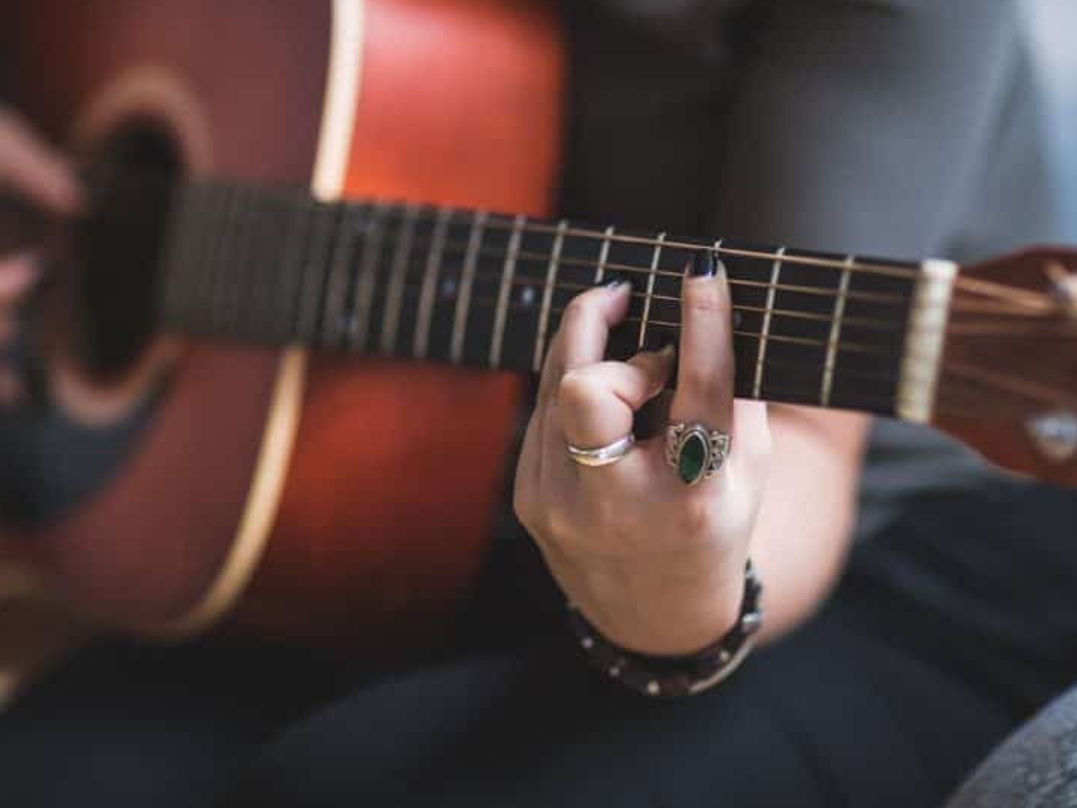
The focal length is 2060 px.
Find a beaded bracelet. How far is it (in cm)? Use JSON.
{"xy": [678, 665], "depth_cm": 78.5}
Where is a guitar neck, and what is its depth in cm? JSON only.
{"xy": [534, 283], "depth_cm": 77.2}
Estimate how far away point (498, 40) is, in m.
1.022
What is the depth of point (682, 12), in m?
0.981
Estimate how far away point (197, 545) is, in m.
1.021
